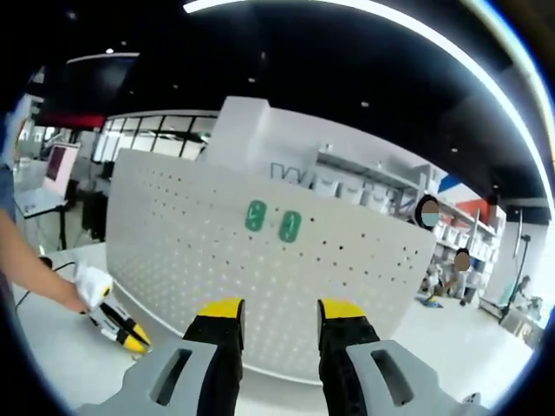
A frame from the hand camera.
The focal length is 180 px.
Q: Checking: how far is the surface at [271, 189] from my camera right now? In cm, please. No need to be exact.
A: Around 26 centimeters.
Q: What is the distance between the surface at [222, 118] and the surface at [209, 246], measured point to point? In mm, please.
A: Around 2908 millimeters.
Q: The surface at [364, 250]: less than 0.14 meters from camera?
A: No.
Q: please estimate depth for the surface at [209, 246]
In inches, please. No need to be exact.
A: Around 11 inches.
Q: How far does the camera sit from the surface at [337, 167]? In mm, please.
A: Around 2473 millimeters.
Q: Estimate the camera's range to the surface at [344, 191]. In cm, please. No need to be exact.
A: Around 204 centimeters.
